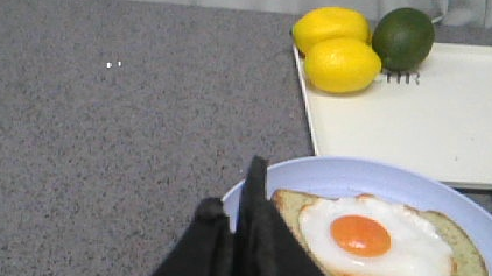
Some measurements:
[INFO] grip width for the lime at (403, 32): 66 millimeters
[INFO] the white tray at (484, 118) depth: 592 millimeters
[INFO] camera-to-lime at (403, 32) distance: 627 millimeters
